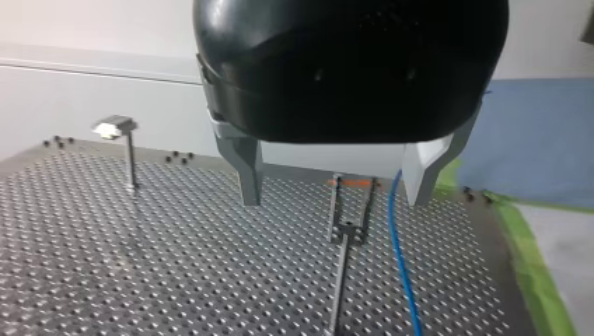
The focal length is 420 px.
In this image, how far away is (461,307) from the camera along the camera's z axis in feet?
1.505

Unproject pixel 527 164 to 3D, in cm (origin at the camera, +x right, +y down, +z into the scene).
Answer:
(45.1, -3.4, 85.5)

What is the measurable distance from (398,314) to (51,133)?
1.325m

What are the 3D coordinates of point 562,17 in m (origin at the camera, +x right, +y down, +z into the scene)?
(0.684, -0.431, 1.118)

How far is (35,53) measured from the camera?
4.492 feet

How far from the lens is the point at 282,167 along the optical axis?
768mm

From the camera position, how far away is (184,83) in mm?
1207

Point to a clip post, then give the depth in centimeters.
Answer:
(348, 231), 35.7 centimeters

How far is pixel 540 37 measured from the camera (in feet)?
3.740

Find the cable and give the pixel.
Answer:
[399,252]

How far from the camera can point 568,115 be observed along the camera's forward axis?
0.958 m

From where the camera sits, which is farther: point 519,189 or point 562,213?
point 519,189

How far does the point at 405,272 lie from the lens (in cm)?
50.4

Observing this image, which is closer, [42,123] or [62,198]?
[62,198]

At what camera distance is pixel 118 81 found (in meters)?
1.241

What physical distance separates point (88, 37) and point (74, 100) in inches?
10.99

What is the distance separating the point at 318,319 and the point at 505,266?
0.261 meters

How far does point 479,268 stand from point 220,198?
374 mm

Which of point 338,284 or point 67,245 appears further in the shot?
point 67,245
